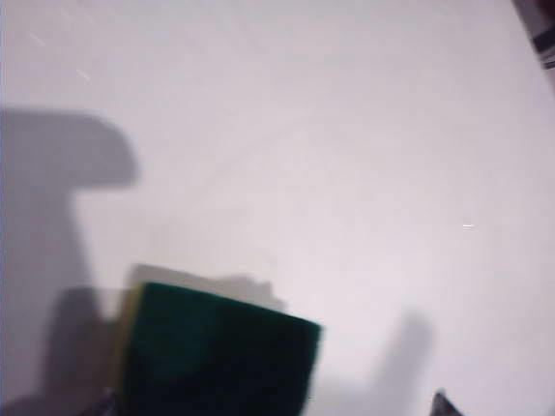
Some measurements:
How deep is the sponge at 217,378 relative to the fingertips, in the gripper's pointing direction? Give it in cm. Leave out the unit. 3.7
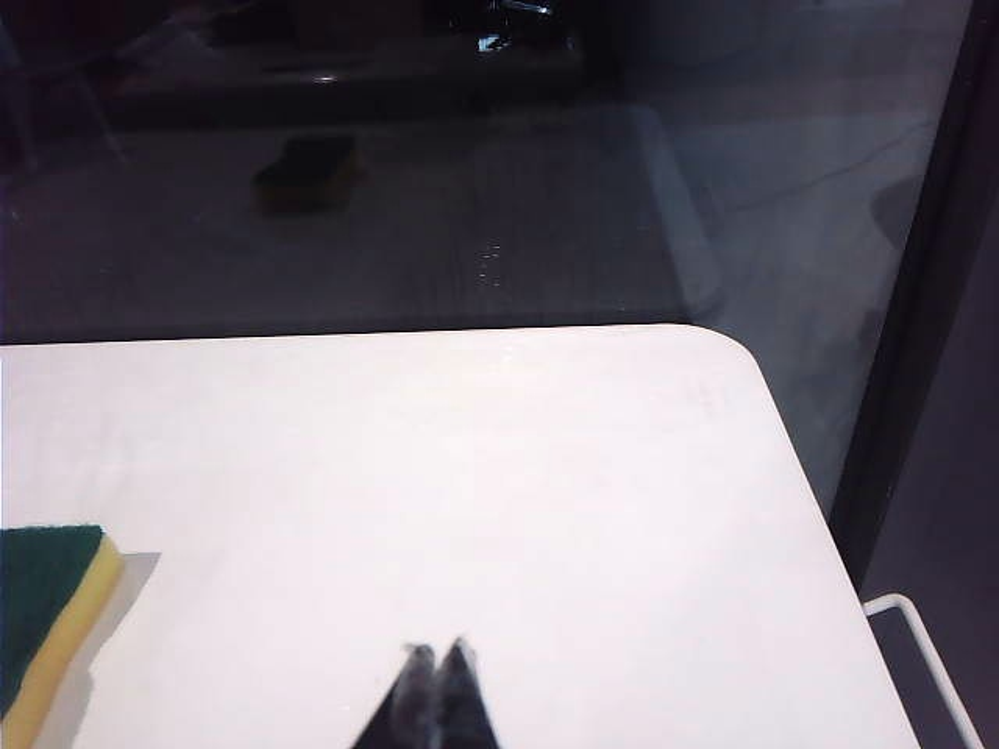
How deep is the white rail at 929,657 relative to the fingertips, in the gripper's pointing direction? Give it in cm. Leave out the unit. 13.3
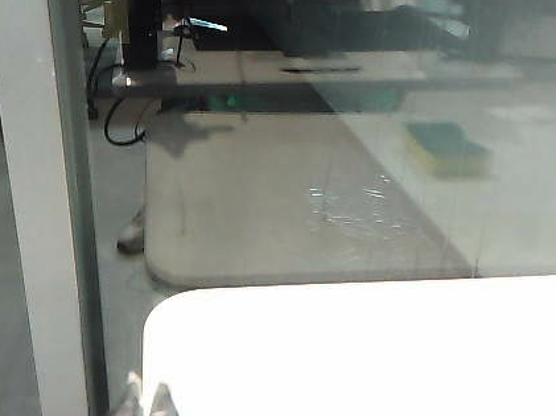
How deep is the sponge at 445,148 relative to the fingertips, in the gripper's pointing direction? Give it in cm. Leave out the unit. 34.9
